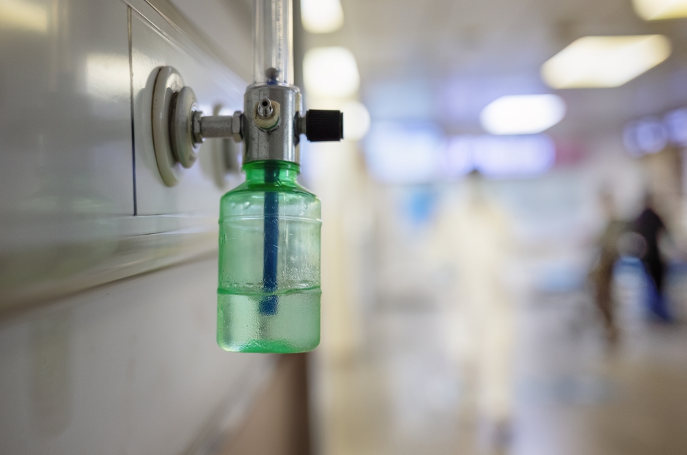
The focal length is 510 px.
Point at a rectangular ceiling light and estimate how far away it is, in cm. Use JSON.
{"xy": [604, 61], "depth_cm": 331.8}
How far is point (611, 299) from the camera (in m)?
3.296
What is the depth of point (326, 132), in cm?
63.9
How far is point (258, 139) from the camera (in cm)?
62.5
